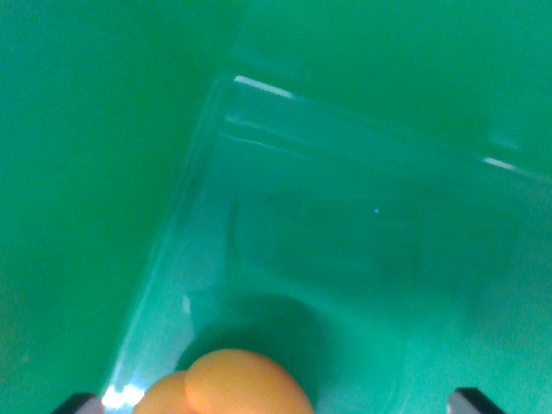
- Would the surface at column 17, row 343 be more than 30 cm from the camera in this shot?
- no
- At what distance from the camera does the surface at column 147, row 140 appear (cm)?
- 17.1 cm
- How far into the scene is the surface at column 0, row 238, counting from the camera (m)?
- 0.123 m
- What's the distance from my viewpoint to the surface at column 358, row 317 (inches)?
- 7.8 in
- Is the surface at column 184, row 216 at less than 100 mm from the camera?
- no
